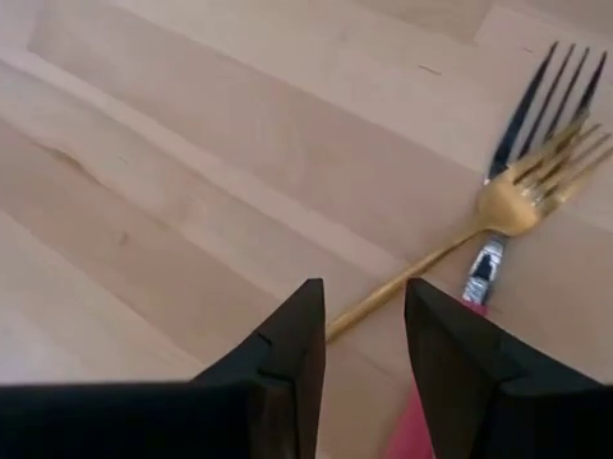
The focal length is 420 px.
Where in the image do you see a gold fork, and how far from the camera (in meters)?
[502,209], 0.163 meters

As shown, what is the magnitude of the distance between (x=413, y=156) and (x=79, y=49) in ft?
0.69

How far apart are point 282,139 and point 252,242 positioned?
0.174ft

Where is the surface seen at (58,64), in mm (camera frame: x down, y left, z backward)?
(-101, 151, -259)

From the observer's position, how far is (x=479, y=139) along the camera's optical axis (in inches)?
6.84

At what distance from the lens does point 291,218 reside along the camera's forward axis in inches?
7.92

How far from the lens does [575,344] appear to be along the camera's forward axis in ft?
0.52

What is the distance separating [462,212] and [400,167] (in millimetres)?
34

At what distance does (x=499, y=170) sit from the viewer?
0.17 m

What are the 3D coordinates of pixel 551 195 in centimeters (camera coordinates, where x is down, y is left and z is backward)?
(-1.4, -9.9, -16.3)

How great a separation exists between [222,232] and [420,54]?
127mm

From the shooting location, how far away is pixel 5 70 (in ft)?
0.90

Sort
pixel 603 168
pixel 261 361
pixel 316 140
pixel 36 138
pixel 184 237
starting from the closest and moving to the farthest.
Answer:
pixel 261 361, pixel 603 168, pixel 316 140, pixel 184 237, pixel 36 138

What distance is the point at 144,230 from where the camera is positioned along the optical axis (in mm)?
230

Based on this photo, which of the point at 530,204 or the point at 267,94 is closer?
the point at 530,204

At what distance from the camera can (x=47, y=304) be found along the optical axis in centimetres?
25.2

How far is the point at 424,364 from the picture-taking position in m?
0.09

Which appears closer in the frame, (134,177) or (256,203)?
(256,203)
